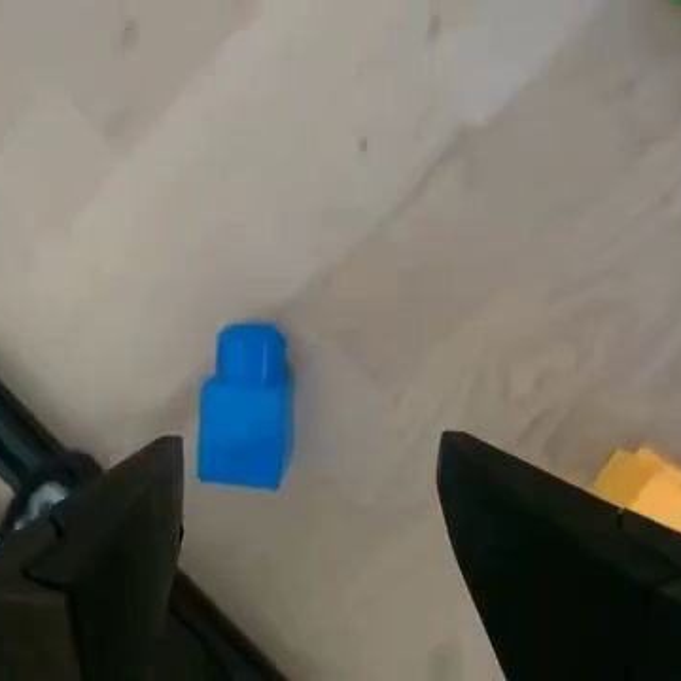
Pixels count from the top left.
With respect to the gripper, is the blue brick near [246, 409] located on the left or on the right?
Left, that's it.

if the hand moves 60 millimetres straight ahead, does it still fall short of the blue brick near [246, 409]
yep

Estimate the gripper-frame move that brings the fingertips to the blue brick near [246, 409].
It's 12 millimetres to the left, 44 millimetres down and 108 millimetres forward.

